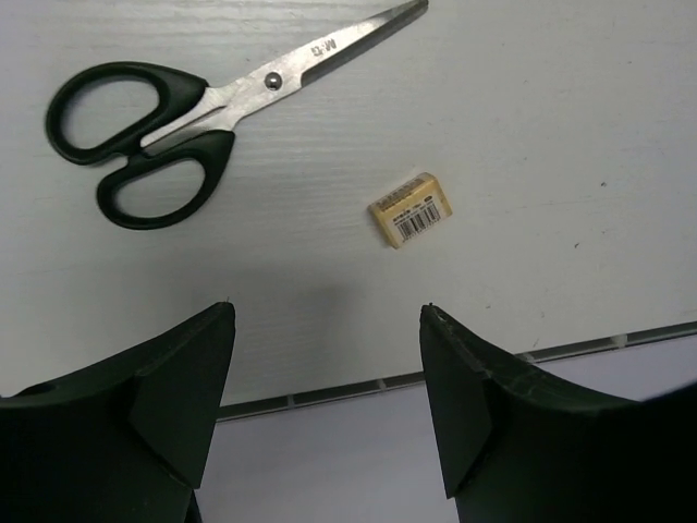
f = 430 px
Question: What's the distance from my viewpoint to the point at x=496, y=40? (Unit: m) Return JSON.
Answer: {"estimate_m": 0.188}

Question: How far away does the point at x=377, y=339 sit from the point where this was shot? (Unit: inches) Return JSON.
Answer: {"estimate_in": 9.3}

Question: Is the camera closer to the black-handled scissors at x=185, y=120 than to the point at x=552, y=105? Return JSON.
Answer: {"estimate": true}

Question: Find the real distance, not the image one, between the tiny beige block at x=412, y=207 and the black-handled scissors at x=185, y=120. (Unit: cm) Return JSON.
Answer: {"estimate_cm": 10.3}

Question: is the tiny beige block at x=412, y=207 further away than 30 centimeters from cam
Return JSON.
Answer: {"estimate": false}

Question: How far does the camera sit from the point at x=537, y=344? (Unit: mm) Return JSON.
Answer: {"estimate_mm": 262}

